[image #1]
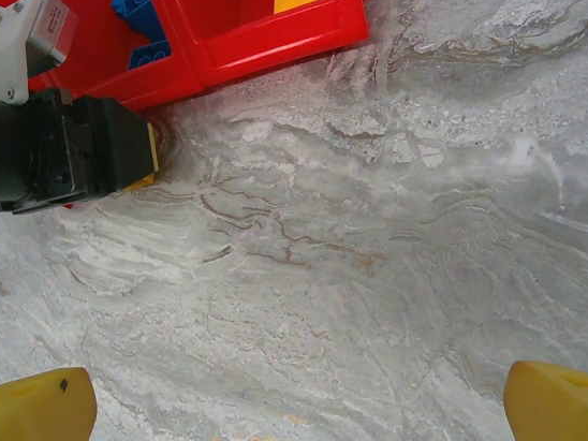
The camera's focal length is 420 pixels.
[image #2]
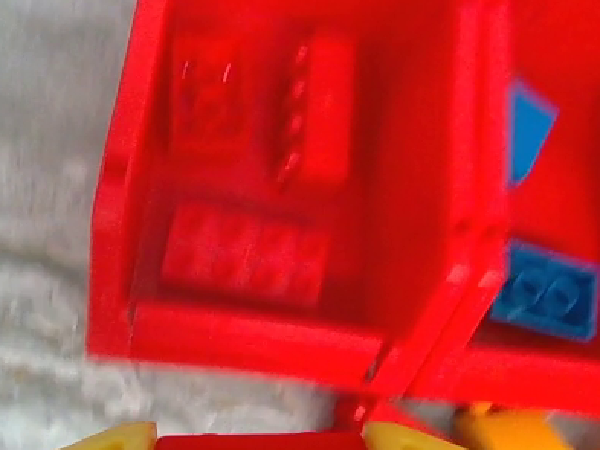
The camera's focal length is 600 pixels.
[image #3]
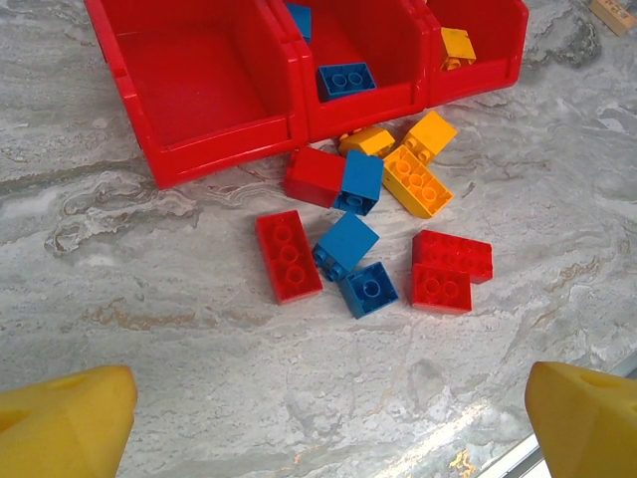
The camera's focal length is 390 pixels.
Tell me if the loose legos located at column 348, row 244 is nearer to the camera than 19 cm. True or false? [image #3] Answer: false
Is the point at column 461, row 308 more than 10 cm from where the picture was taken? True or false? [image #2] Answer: true
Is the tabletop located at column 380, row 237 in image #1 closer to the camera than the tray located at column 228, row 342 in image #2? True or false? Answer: false
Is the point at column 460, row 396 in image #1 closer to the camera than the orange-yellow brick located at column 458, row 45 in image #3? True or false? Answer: true
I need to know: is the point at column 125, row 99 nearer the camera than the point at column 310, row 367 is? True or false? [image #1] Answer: false
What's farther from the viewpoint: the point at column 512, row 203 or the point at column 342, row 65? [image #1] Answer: the point at column 342, row 65
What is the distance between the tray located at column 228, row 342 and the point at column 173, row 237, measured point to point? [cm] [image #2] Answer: 5.2 cm
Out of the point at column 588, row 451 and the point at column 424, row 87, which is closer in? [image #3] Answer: the point at column 588, row 451
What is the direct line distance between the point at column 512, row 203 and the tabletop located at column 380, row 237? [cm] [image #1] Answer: 7.0 cm
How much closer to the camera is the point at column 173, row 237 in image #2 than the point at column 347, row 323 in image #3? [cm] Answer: 6.3 cm
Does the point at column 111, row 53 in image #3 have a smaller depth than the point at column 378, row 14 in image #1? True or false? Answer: true
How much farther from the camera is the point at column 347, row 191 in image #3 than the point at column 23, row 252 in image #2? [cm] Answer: 6.8 cm
